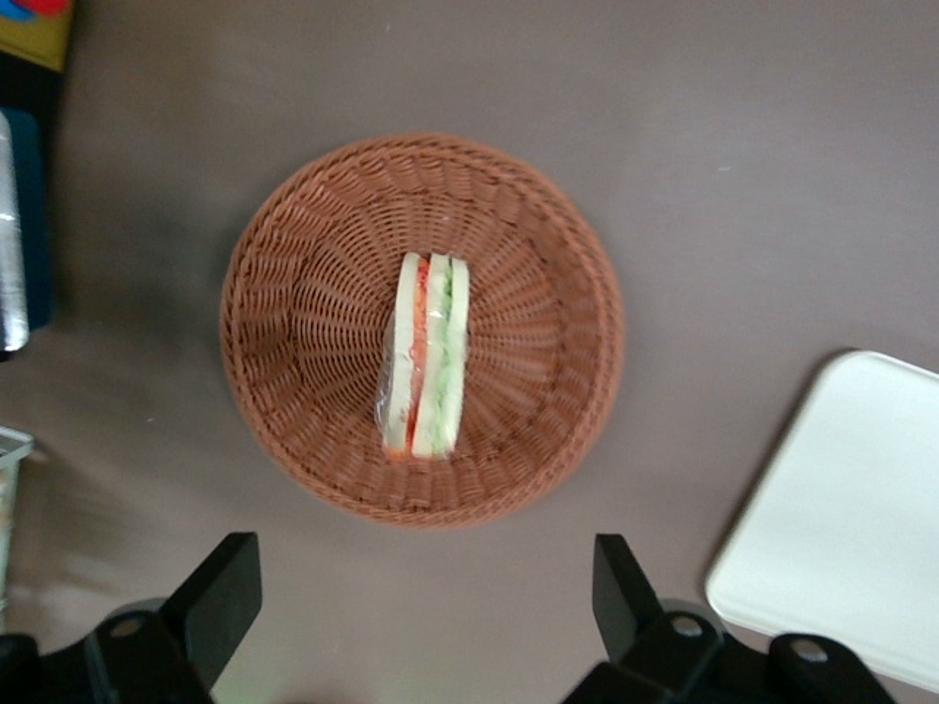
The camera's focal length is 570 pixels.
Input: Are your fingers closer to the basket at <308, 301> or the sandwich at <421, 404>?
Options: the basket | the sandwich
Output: the sandwich
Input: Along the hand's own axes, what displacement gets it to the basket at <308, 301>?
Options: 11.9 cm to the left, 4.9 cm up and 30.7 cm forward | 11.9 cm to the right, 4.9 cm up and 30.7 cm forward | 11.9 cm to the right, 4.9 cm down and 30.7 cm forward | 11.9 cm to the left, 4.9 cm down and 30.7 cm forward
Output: 11.9 cm to the left, 4.9 cm up and 30.7 cm forward
